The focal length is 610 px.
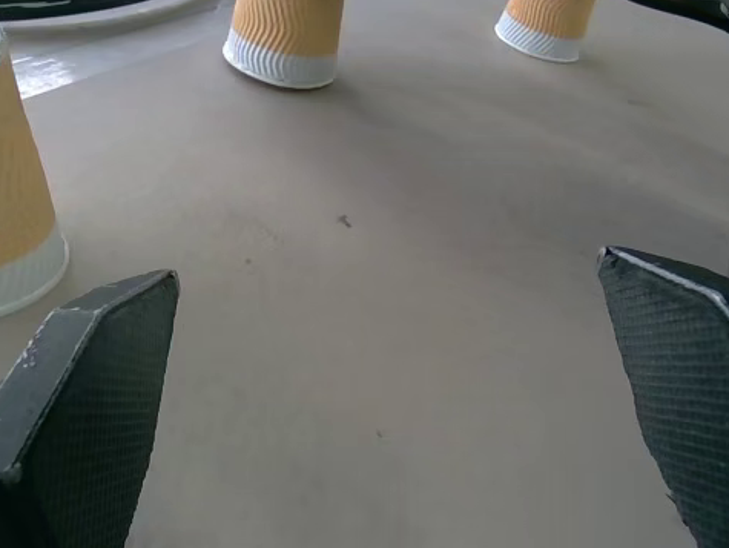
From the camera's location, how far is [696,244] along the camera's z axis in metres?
0.302

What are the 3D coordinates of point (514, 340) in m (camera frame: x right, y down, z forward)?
(0.056, 0.024, 0.228)

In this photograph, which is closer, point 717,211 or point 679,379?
point 679,379

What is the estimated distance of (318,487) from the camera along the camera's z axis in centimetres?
17.0

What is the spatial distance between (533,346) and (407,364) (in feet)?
0.167

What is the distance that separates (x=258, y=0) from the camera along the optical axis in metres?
0.315

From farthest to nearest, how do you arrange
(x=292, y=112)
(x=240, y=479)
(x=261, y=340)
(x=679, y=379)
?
(x=292, y=112) > (x=261, y=340) > (x=240, y=479) > (x=679, y=379)

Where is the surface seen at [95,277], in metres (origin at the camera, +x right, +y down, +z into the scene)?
(-0.096, 0.001, 0.210)

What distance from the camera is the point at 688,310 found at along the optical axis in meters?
0.080

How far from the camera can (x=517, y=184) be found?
31.4 centimetres

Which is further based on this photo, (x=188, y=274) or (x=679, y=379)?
(x=188, y=274)

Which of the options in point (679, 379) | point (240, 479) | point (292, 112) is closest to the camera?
point (679, 379)

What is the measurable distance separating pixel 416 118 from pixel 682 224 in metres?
0.150

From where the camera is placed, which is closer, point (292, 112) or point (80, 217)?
point (80, 217)

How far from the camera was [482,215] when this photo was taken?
0.941 ft

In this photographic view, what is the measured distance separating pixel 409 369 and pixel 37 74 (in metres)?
0.251

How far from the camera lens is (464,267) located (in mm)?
255

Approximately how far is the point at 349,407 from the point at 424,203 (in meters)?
0.124

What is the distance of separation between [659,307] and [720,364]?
15mm

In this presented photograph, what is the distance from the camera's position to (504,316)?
0.777 ft

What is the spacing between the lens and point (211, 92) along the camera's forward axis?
32.3 cm

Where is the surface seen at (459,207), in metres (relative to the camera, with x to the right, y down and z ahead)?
(0.045, -0.031, 0.288)

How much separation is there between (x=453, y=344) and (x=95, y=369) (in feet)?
0.539
